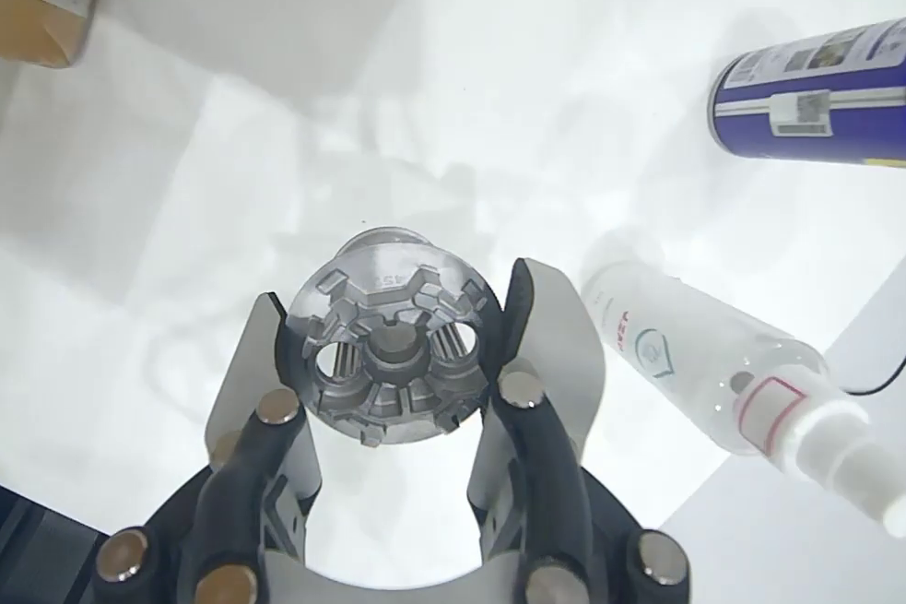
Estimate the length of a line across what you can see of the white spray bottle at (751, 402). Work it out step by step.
True size: about 3.8 cm
Edge pixels: (727, 450), (787, 334)
Size in the image = sqrt((787 - 727)^2 + (450 - 334)^2) = 131 px
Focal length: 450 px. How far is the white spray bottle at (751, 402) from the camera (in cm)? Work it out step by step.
Depth = focal length * true size / size in the image = 450 * 3.8 / 131 = 13.1 cm
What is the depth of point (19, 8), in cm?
13.3
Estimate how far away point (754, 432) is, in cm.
11.4
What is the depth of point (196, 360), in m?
0.215
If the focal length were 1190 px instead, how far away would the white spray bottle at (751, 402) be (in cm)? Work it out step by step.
Depth = focal length * true size / size in the image = 1190 * 3.8 / 131 = 34.5 cm
